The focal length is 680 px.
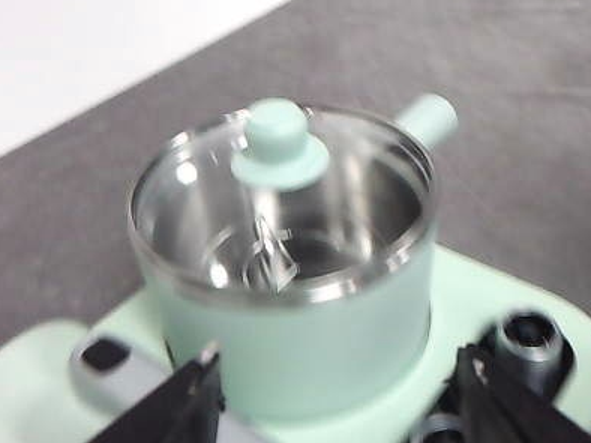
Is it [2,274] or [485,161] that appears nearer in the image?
[2,274]

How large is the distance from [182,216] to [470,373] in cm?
29.3

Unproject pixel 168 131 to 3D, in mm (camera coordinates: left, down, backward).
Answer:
(126, -90, -687)

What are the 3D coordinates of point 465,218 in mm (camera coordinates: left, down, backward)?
(-137, -2, -541)

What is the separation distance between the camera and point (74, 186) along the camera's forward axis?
2.055 feet

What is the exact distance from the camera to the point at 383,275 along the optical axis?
0.31 m

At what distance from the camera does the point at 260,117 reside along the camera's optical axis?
327 millimetres

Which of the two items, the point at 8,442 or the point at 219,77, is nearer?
the point at 8,442

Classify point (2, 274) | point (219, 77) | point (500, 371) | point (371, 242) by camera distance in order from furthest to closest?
point (219, 77), point (2, 274), point (371, 242), point (500, 371)

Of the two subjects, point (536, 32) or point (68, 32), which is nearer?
point (68, 32)

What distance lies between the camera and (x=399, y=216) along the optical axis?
385 millimetres

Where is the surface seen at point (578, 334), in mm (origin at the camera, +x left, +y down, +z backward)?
(-154, 61, -365)

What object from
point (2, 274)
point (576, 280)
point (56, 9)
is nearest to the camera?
point (576, 280)

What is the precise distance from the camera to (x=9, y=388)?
343 millimetres

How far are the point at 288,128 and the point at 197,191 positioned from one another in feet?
0.31

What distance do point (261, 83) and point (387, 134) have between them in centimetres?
38.2

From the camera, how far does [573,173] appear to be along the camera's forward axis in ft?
1.88

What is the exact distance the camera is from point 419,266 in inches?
13.02

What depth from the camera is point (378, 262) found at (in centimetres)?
30.4

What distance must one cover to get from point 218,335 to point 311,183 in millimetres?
83

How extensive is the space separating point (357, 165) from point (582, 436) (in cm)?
32.5

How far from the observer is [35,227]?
586mm

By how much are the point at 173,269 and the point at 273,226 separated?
113mm
